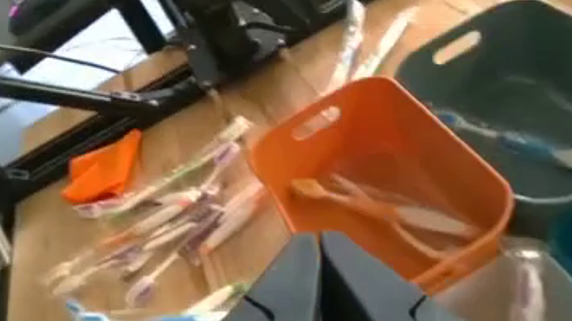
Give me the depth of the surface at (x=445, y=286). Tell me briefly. 12.7 in, roughly.
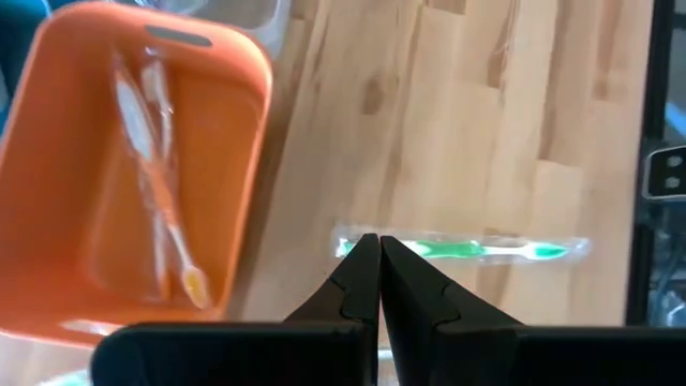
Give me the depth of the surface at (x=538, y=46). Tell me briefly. 12.7 in, roughly.
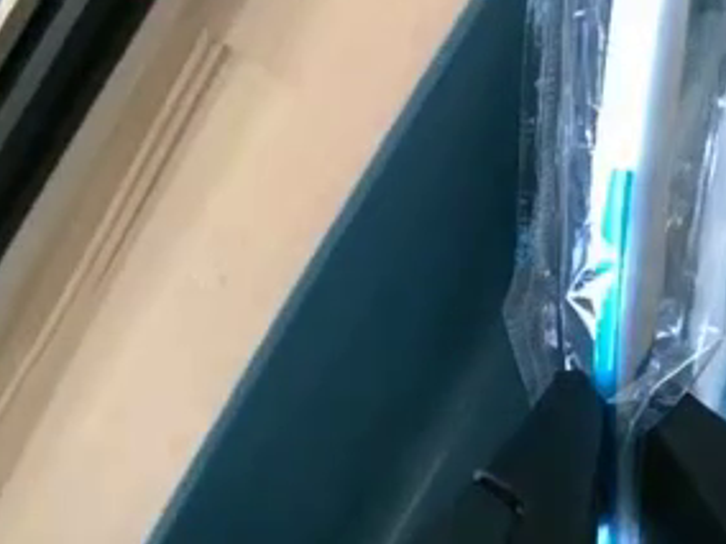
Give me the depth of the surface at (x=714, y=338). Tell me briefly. 5.1 in, roughly.
